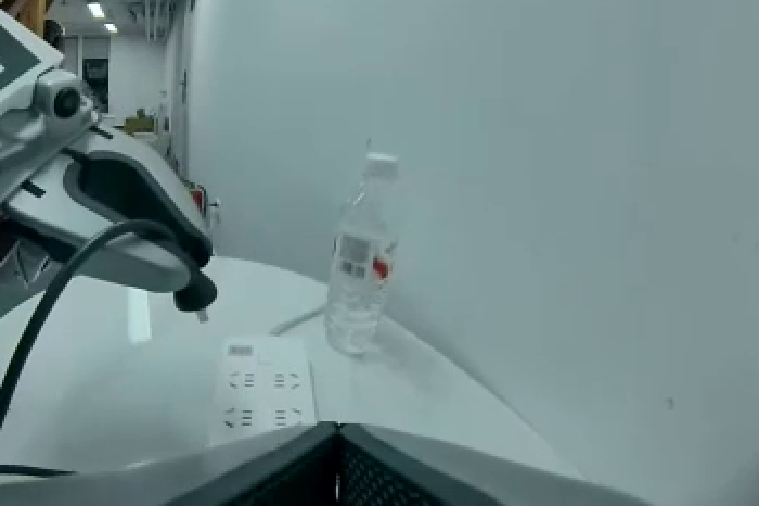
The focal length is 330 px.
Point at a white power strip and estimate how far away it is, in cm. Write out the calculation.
Location: (265, 383)
Endpoints: (217, 389), (313, 389)
Apparent size = 313 - 217 = 96 px
Real size ~ 9.0 cm
Depth = focal length * real size / apparent size = 330 * 9.0 / 96 = 30.9 cm
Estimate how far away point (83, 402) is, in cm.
25.7
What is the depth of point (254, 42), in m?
0.96
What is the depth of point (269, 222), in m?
0.97
